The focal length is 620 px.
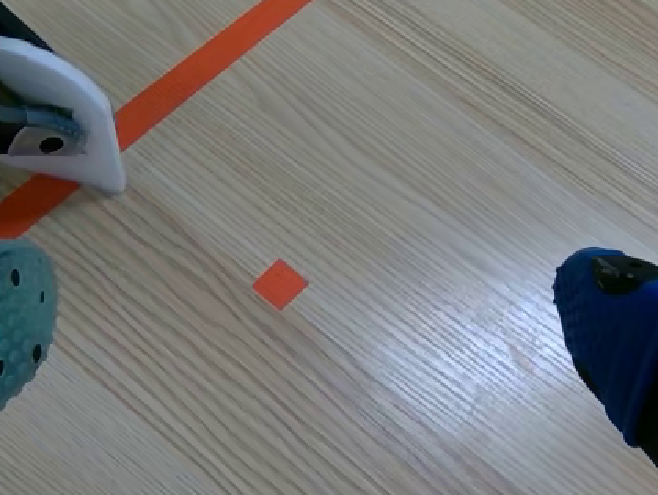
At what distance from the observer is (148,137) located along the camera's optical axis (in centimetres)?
33.2

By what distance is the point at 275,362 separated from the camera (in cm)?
29.1

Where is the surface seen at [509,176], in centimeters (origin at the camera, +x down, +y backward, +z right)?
(-4.1, -34.9, 10.4)

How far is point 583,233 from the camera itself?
0.34 meters

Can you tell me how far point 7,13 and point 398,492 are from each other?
0.27m

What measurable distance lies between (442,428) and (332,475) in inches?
2.21

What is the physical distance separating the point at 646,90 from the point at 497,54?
102 millimetres

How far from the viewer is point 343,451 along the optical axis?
278 millimetres

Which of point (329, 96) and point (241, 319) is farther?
point (329, 96)

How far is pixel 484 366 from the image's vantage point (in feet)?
0.99

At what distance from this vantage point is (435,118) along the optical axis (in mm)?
359

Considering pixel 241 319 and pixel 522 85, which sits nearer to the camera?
pixel 241 319

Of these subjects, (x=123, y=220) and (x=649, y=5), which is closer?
(x=123, y=220)

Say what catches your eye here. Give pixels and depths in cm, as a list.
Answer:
- small orange square [278,283]: 30.7 cm

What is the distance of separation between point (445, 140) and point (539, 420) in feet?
0.53

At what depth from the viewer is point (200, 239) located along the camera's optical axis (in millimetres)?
312

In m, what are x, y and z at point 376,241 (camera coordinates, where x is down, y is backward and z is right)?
(-0.003, -0.323, 0.025)

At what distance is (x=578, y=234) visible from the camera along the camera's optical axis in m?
0.34
